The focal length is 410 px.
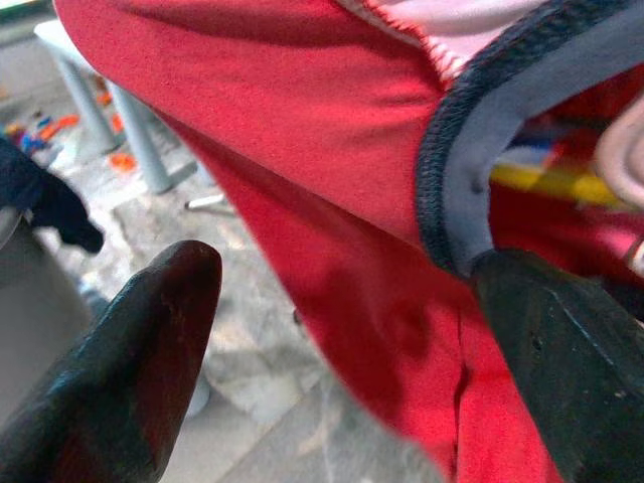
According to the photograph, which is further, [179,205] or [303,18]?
[179,205]

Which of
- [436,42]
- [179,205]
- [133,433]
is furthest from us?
[179,205]

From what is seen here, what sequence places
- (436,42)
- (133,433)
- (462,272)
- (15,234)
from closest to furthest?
(133,433) → (436,42) → (462,272) → (15,234)

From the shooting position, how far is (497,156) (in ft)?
0.298

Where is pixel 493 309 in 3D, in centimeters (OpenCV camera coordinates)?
(3.8, 1.6, 9.2)

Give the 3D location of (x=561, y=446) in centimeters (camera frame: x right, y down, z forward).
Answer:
(3.9, 3.4, 6.7)

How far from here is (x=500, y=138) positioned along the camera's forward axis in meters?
0.087

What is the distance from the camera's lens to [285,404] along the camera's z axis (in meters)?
0.856

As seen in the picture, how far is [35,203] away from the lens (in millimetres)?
434

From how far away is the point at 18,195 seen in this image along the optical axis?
0.416 m

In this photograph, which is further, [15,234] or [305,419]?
[305,419]

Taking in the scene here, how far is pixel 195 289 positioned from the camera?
3.29 inches

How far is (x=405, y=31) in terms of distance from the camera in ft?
0.281

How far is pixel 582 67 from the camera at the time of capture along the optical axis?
73mm

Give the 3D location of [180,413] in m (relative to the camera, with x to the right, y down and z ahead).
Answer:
(-0.028, 0.033, 0.077)

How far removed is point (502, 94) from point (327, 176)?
1.95 inches

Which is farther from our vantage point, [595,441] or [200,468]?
[200,468]

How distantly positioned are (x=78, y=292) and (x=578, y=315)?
0.662 m

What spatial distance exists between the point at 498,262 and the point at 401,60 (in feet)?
0.167

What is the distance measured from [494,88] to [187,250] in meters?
0.071

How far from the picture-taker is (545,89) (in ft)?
0.256

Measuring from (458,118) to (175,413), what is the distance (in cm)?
7.9

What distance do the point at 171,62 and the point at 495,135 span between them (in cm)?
9.3
